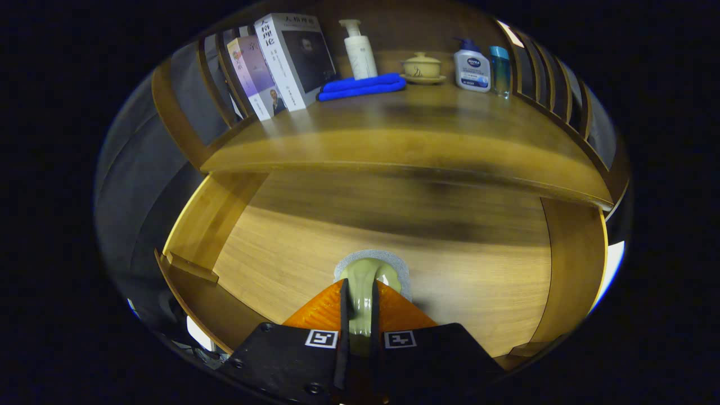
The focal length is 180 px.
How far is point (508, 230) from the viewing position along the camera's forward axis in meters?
0.169

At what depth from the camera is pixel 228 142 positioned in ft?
0.778

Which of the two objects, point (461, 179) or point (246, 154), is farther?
point (246, 154)

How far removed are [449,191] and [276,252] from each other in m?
0.237

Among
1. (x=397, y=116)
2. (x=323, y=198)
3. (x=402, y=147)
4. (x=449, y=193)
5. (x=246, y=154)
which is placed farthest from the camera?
(x=323, y=198)

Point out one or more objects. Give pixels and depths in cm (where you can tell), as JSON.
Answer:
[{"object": "white pump bottle", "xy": [360, 50]}, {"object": "wooden drawer", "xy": [292, 253], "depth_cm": 20.5}, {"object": "countertop", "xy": [394, 129], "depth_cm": 14.0}, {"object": "lotion bottle", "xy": [472, 68]}, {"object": "folded blue cloth", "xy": [363, 87], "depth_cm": 21.4}, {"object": "saucer", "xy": [424, 80], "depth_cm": 22.3}]

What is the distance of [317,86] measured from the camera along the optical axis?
9.49 inches

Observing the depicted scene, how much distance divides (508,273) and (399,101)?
0.260m

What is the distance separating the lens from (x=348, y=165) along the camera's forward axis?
12.2 centimetres

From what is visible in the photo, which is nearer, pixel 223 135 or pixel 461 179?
pixel 461 179

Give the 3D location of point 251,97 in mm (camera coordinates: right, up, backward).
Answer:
(-190, 215, -205)

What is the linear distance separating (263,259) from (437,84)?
0.417m

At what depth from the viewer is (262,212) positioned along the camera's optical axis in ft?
0.845

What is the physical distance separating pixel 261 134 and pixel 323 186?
12.9cm

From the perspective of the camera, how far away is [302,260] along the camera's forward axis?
0.197 metres

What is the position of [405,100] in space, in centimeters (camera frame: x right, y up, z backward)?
(5.0, 15.5, -18.6)

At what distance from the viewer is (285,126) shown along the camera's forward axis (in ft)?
0.659

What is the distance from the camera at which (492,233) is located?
0.565ft
